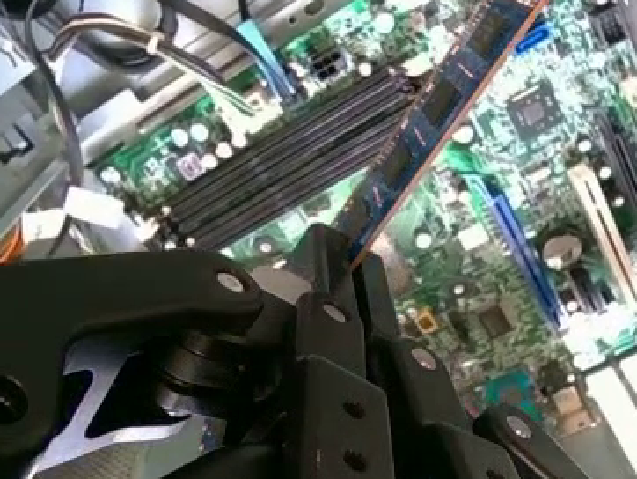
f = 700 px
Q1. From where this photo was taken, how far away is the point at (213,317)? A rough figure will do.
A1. Approx. 0.10 m.

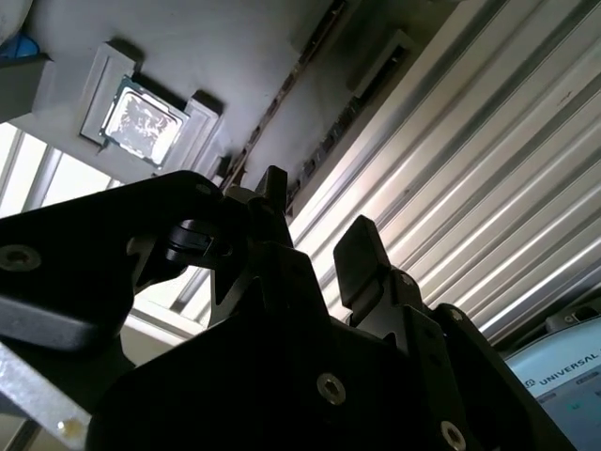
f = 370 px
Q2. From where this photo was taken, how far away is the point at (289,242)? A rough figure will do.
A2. Approx. 0.11 m.

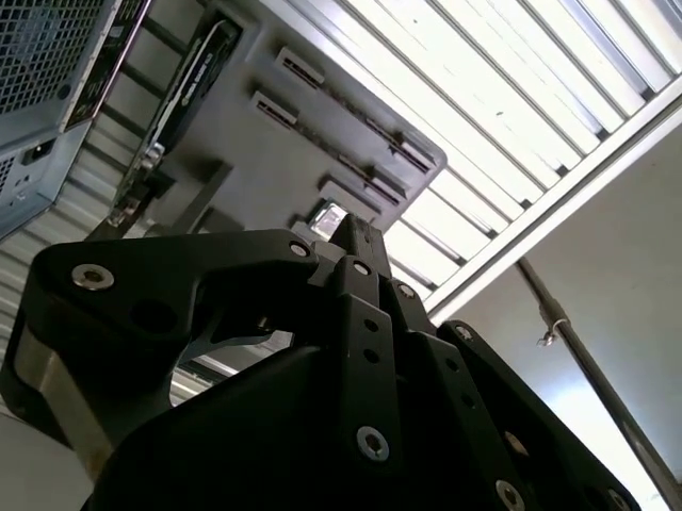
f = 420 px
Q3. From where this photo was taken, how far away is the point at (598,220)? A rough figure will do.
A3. Approx. 1.22 m.

